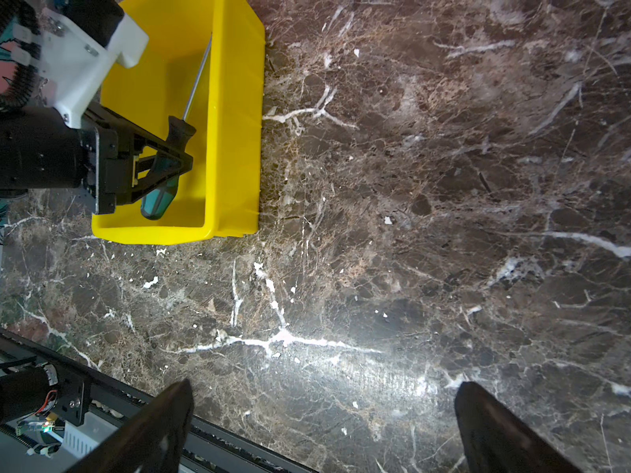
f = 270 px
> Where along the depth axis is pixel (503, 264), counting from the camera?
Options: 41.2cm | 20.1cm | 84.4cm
20.1cm
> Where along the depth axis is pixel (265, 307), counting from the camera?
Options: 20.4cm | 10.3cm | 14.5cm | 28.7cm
28.7cm
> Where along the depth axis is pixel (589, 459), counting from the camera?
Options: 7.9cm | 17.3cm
17.3cm
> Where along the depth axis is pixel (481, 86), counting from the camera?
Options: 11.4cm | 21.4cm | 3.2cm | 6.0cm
21.4cm
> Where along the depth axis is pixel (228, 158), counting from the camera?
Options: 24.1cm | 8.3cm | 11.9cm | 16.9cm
24.1cm
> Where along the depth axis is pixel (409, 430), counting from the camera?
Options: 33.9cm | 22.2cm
22.2cm
